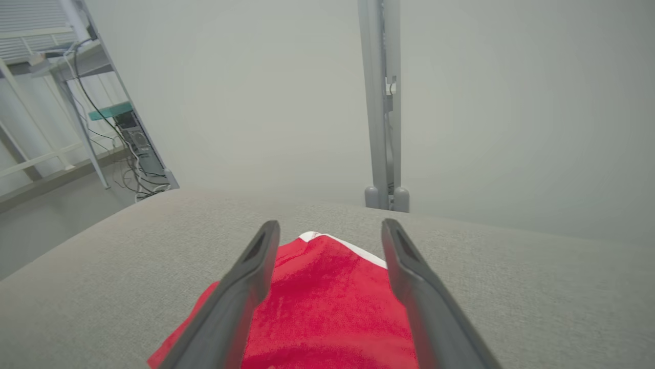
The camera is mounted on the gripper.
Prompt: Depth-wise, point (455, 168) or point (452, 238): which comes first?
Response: point (452, 238)

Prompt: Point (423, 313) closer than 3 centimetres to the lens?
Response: no

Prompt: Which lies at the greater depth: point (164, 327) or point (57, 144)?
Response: point (57, 144)

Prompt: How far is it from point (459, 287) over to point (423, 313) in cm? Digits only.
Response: 18.2

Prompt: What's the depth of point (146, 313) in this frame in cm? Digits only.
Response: 24.6

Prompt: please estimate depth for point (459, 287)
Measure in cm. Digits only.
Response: 21.9

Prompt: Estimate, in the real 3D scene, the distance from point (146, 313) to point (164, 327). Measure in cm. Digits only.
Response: 3.6

